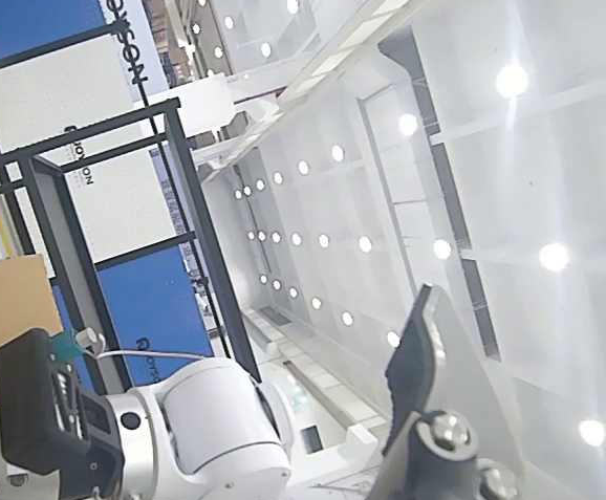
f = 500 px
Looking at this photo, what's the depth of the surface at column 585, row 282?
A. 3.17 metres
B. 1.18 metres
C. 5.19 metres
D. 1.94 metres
C
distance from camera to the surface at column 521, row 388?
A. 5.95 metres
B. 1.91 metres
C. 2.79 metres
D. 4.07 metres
A
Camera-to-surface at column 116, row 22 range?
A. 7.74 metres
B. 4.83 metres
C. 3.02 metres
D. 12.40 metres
C
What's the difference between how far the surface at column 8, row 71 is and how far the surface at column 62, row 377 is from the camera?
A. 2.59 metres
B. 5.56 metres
A
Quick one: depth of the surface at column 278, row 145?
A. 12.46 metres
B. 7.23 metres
B
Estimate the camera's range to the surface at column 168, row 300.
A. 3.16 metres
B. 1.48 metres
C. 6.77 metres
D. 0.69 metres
A
